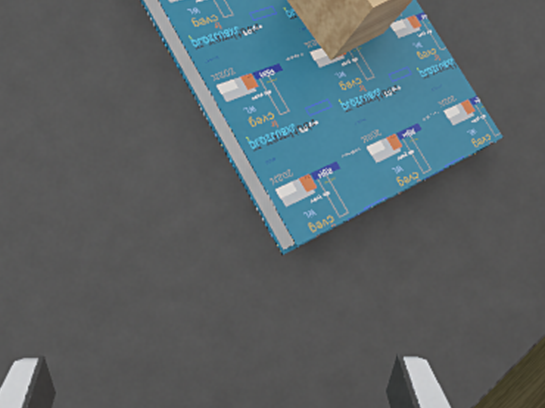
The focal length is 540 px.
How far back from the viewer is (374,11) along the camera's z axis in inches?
10.18

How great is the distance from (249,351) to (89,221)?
92 millimetres

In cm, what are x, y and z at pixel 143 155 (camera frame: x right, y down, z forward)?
(-6.1, -2.3, 25.2)

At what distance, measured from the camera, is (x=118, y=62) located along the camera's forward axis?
0.26 meters

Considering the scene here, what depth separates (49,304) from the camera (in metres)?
0.21

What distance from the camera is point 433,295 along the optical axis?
0.934 feet

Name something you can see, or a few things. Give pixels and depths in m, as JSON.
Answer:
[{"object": "book", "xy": [299, 99], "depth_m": 0.273}]

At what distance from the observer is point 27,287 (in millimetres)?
214

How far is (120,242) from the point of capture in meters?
0.23

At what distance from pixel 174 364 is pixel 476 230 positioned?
18.4 centimetres

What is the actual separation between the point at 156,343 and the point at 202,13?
160 millimetres

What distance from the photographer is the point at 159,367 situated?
8.77 inches

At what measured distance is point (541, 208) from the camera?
33.2 cm

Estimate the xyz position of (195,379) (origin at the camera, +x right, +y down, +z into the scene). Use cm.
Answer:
(-3.3, 7.5, 22.7)
